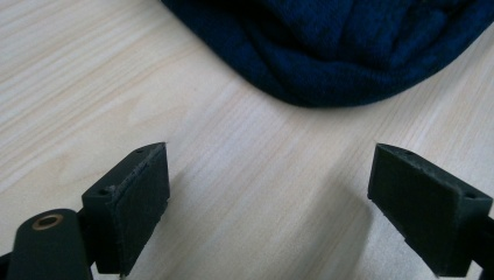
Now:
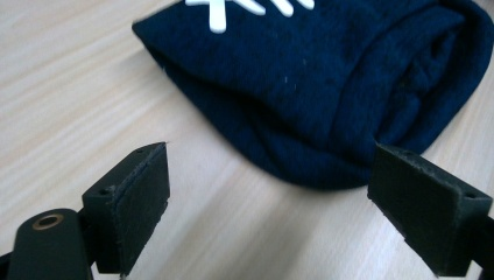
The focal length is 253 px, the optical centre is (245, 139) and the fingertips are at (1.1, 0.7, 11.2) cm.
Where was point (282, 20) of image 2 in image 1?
out of view
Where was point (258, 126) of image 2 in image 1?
[258, 41]
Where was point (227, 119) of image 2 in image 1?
[225, 38]
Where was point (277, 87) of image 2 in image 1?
out of view
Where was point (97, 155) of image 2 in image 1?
[86, 79]
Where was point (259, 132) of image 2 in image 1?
[259, 48]
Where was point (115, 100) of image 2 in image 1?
[107, 27]
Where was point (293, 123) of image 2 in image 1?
[297, 27]
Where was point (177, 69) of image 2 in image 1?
out of view
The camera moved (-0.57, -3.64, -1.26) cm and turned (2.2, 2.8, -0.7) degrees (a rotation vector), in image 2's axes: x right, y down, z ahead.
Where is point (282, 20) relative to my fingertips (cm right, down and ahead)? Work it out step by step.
Same point in image 1: out of view, so can't triangulate
Depth ≈ 15.4 cm
Right of the camera = (x - centre x) · depth / focal length = (282 - 245) · 15.4 / 253 = 2.3 cm
Down from the camera = (y - centre y) · depth / focal length = (20 - 139) · 15.4 / 253 = -7.2 cm
Offset = (right, down, depth) - fingertips = (2.3, -7.2, 15.4) - (1.1, 0.7, 11.2) = (1.2, -7.9, 4.2) cm
Between the fingers? no
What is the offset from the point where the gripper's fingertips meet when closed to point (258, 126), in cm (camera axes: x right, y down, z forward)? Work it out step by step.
Same point in image 1: (258, 41)
Lens distortion: small
Corrected for the turn = (258, 41) rotated by (-2.2, -2.8, 0.7) degrees = (247, 52)
Shift in y = 52 - 126 = -74 px
Pixels from centre = 52 - 139 = -87 px
Depth = (focal length · move down - pixels from centre · move ahead) / shift = (253 · (-3.64) - (-87) · (-1.26)) / (-74) = (-920.92 - 109.62) / (-74) = -1030.54 / (-74) = 13.9 cm
Right of the camera = (x - centre x) · depth / focal length = (258 - 245) · 13.9 / 253 = 0.7 cm
Down from the camera = (y - centre y) · depth / focal length = (126 - 139) · 13.9 / 253 = -0.7 cm
Offset = (right, down, depth) - fingertips = (0.7, -0.7, 13.9) - (1.1, 0.7, 11.2) = (-0.4, -1.4, 2.7) cm
Between the fingers? no
